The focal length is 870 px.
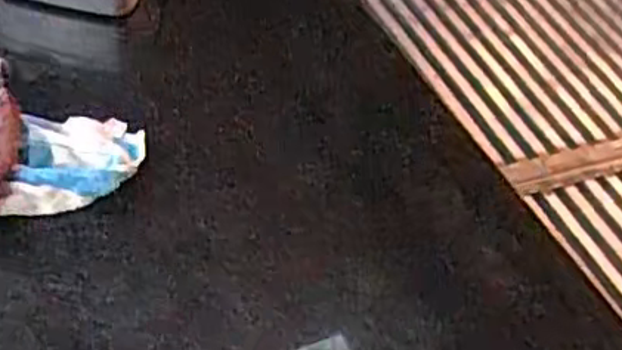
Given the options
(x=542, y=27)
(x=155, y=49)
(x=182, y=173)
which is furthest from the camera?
(x=542, y=27)

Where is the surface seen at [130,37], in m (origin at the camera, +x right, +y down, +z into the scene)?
(-0.210, -0.160, 1.006)

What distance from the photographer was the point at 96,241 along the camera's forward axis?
2.662ft

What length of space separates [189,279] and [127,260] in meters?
0.062

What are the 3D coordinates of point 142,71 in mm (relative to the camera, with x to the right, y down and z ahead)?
(-203, -125, 1042)

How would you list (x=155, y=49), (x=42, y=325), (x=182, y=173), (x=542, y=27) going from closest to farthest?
(x=42, y=325)
(x=182, y=173)
(x=155, y=49)
(x=542, y=27)

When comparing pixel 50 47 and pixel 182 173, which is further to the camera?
pixel 50 47

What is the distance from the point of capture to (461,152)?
108.7 cm

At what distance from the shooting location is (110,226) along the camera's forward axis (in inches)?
32.18

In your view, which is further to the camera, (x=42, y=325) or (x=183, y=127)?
(x=183, y=127)

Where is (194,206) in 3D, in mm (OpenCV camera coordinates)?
(-113, 30, 834)

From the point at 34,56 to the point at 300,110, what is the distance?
0.338 metres

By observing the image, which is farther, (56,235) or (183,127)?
(183,127)

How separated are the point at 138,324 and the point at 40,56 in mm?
431

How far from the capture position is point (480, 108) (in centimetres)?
213.9

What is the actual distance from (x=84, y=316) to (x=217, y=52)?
0.394 m

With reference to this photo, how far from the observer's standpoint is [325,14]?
1066mm

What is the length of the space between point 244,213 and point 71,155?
18.2 centimetres

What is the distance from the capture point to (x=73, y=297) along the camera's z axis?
0.781 m

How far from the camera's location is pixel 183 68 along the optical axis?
1.033m

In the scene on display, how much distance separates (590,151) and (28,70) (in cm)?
127.5

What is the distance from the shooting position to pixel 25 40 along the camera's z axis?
104.5 cm

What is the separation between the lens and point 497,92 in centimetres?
216.4
